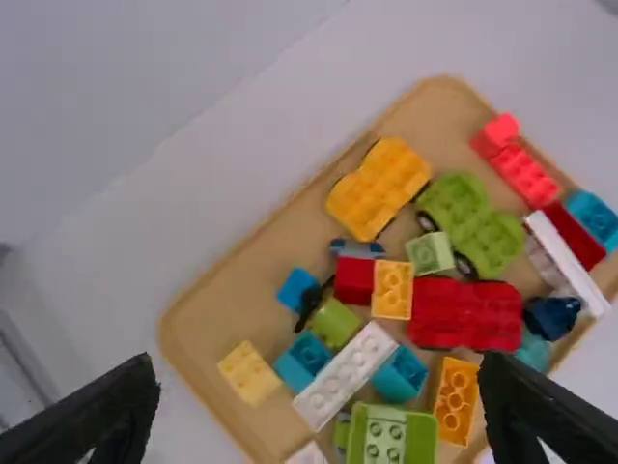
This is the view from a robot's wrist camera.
Operator: Quick one: depth of the surface at [517, 352]?
Robot: About 31.7 centimeters.
Operator: what is distance of the pale yellow block at pixel [247, 374] to the camera
Robot: The depth is 31.2 centimeters.
Operator: What depth does the camera see the surface at [565, 42] at?
Robot: About 40.3 centimeters.
Operator: Estimate the camera's range to the surface at [340, 413].
Robot: It's about 31.7 centimeters away.
Operator: depth of the surface at [318, 124]
Robot: I'd say 38.1 centimeters.
Operator: Say the depth of the surface at [254, 154].
Robot: I'd estimate 37.4 centimeters.
